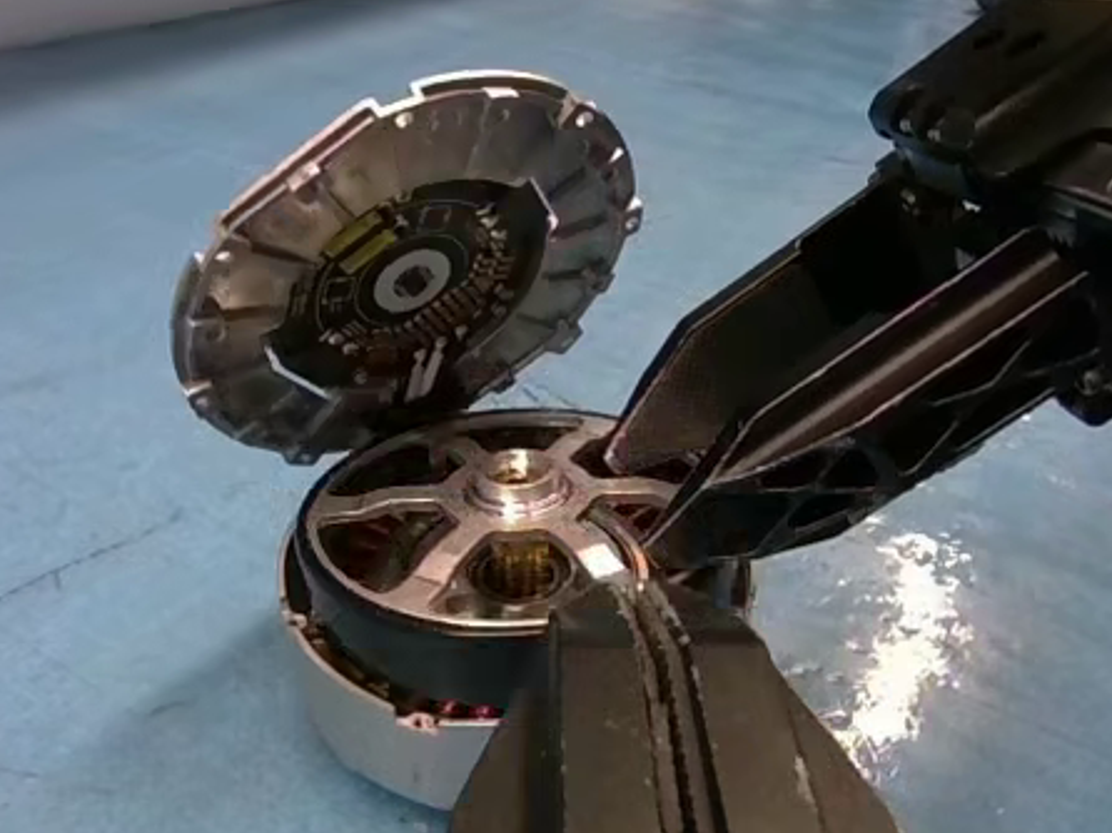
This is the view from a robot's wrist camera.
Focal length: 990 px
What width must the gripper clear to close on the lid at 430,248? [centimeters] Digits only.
8.7

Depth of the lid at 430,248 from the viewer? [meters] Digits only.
0.170

